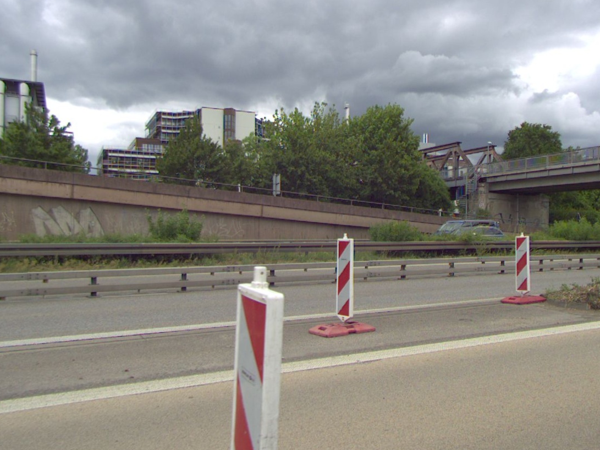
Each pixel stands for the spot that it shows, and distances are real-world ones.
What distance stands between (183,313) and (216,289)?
282 cm

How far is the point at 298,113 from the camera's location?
52.2 metres

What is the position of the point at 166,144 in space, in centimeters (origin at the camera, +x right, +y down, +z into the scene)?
(-1011, -581, 4085)

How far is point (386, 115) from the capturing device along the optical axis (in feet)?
175

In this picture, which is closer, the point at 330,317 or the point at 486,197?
the point at 330,317

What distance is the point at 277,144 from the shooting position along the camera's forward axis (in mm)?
53159

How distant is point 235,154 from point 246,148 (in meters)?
3.82

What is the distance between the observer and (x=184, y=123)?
4176 cm

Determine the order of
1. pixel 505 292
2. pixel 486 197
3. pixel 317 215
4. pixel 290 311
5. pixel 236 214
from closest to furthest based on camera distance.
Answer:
pixel 290 311 → pixel 505 292 → pixel 236 214 → pixel 317 215 → pixel 486 197

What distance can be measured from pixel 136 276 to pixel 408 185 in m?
40.3

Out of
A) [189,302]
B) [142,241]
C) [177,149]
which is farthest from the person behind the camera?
[177,149]

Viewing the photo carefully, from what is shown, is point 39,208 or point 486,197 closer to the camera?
point 39,208

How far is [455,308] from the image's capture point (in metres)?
9.32

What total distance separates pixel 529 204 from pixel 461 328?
57865 mm

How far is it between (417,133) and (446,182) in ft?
33.4

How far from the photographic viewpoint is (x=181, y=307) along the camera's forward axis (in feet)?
30.2

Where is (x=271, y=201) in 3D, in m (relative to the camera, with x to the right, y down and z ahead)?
(-1.66, -1.28, 30.94)

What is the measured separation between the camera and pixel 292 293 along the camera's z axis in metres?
11.0

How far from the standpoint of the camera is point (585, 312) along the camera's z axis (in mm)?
8878

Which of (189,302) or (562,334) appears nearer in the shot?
(562,334)

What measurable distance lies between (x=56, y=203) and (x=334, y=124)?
111 feet

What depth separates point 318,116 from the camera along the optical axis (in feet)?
167

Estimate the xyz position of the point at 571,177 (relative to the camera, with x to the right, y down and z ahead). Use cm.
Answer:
(2427, -409, 4862)
